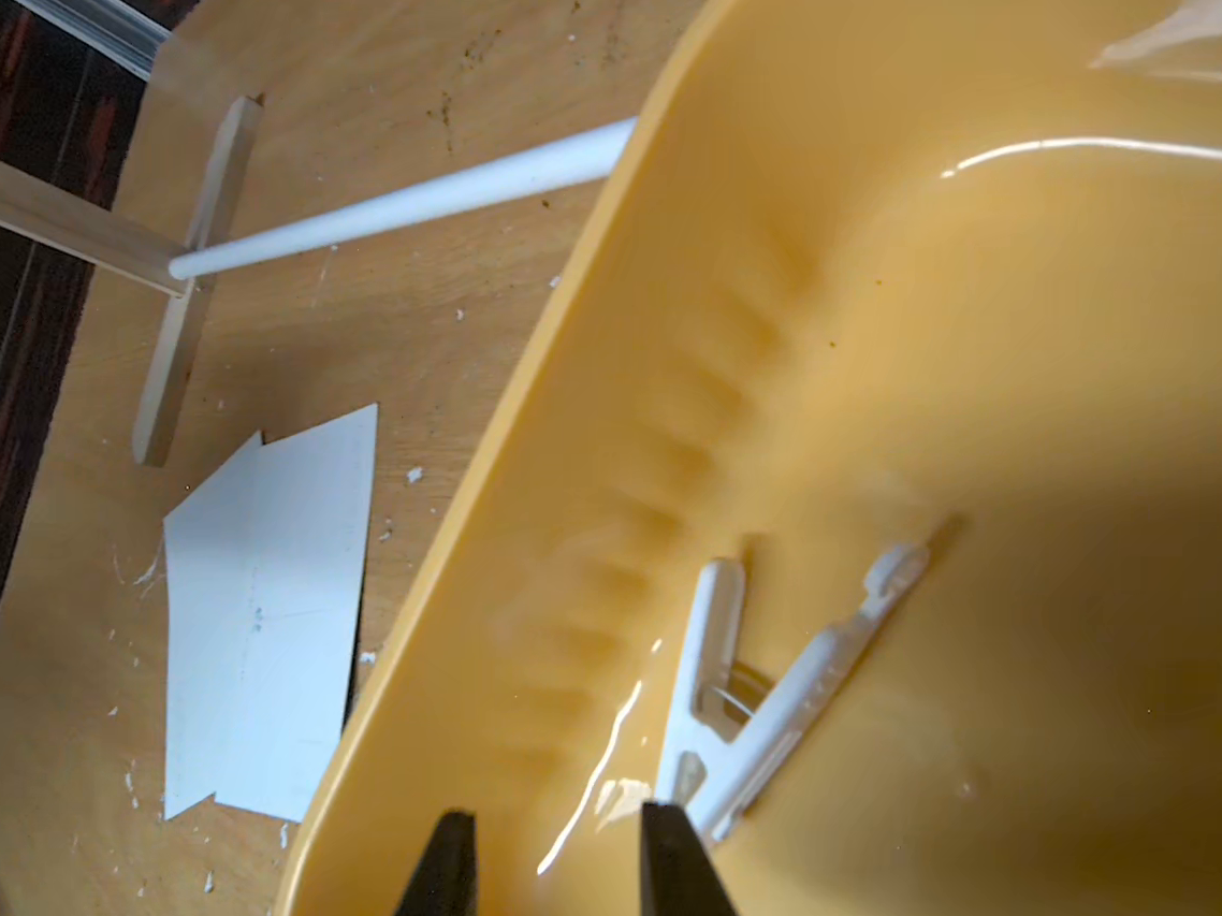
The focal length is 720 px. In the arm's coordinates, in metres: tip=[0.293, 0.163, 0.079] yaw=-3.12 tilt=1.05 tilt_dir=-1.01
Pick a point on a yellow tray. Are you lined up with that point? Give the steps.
Yellow tray: at (1062, 267)
Spot straight below the gripper: (546, 850)
Gap right in the image ≈ 0.066 m
Gap up in the image ≈ 0.089 m
Image right, in the arm's axes = (cos(yaw), sin(yaw)) = (cos(-3.12), sin(-3.12)) = (-1.000, -0.022)
Image up, in the arm's axes = (-sin(yaw), cos(yaw)) = (0.022, -1.000)
Move = gap right · image right + gap up · image up = 0.066 · (-1.000, -0.022) + 0.089 · (0.022, -1.000) = (-0.064, -0.090) m
New position = tip + move = (0.293, 0.163) + (-0.064, -0.090) = (0.229, 0.073) m
Length of the move = √((-0.064)² + (-0.090)²) = 0.110 m
Lined up (within 0.02 m)? 0.110 ≥ 0.02, so no
